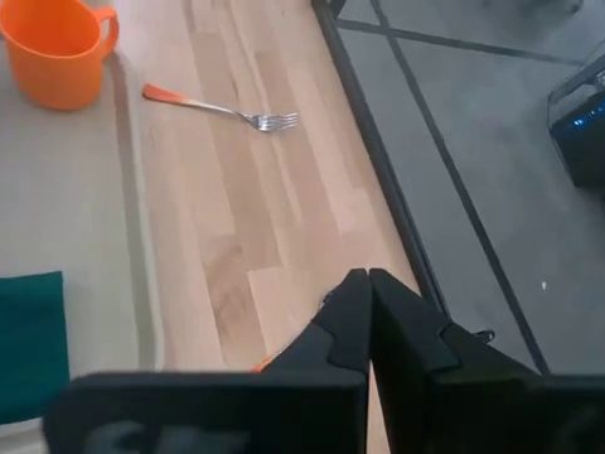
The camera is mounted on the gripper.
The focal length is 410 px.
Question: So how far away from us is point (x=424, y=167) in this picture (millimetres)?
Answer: about 1969 millimetres

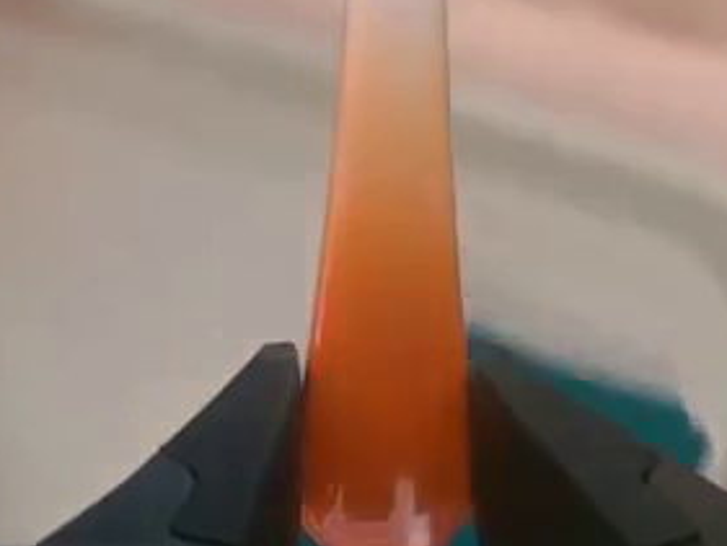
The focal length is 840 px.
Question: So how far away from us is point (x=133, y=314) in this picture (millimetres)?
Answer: about 286 millimetres

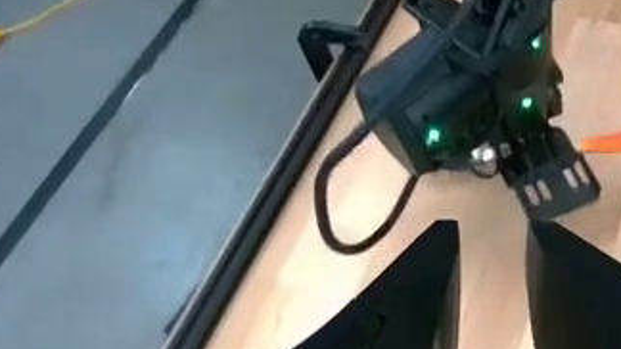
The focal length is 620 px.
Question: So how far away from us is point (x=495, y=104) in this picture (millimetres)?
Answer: about 389 millimetres

